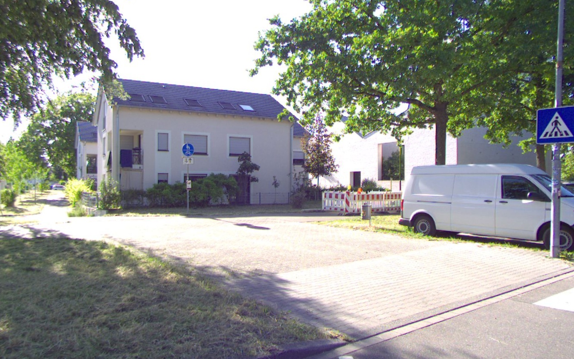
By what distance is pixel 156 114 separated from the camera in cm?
3038

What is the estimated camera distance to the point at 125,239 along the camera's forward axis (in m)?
10.4

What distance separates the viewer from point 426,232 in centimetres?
1303

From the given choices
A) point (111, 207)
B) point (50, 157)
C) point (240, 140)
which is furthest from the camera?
point (50, 157)

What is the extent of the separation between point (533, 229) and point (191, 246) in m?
8.27

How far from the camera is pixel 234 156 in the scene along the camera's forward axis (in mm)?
33526

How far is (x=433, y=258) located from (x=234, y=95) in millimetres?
30305

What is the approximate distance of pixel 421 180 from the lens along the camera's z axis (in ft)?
43.7

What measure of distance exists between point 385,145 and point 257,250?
49.7 metres

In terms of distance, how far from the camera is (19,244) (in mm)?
8601

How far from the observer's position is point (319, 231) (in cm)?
1308

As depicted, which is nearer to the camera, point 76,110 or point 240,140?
point 240,140

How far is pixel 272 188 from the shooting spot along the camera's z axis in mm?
35248

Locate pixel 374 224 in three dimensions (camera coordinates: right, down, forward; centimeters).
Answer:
(293, 145, 1476)

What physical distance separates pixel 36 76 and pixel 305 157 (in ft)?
91.1

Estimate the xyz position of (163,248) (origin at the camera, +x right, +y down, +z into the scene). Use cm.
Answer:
(-278, 149, 943)

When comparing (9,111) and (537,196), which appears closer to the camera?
(537,196)

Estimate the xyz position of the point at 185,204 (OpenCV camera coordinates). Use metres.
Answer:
(-6.93, 1.62, 28.81)

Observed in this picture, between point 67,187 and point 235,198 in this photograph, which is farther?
point 67,187

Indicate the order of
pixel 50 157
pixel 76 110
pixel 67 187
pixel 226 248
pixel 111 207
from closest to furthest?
pixel 226 248
pixel 111 207
pixel 67 187
pixel 76 110
pixel 50 157

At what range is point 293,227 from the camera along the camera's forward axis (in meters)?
14.0

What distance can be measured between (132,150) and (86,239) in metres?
23.7

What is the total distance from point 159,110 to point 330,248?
23.7 m
